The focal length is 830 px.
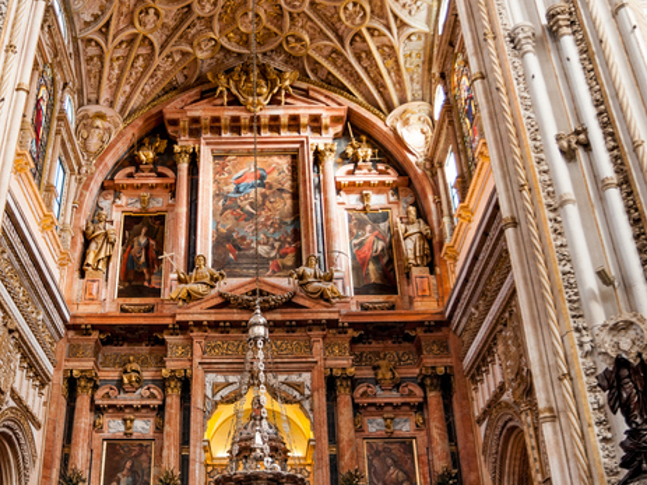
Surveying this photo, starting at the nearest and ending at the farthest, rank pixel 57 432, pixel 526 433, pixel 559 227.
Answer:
pixel 559 227 → pixel 526 433 → pixel 57 432

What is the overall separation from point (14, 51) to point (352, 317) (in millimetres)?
9367

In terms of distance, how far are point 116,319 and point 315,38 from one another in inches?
344

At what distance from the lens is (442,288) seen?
19.0 m

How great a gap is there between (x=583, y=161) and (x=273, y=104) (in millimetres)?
11918

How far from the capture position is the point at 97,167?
790 inches

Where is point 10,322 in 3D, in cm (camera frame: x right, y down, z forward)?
(-550, 140, 1420)

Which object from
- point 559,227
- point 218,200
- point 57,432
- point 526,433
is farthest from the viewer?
point 218,200

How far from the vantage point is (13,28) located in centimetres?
1247

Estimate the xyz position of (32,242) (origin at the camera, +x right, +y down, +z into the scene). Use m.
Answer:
(-5.26, 0.00, 14.68)

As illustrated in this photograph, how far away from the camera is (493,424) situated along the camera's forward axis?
15.8 metres

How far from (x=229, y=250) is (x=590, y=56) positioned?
1044 centimetres

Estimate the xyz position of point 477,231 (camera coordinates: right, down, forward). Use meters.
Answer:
(2.78, -0.20, 15.39)

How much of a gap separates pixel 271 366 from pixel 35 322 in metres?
5.09

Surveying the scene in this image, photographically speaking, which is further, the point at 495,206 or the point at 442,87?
the point at 442,87

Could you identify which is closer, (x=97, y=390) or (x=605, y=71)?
(x=605, y=71)

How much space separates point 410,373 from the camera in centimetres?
1841

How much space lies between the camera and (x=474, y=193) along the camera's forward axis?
16229 millimetres

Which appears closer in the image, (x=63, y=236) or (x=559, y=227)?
(x=559, y=227)

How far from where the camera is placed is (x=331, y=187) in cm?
2052

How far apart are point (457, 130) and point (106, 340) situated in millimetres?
8991

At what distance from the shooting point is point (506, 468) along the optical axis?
15.7 m

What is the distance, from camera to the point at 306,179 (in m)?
20.5
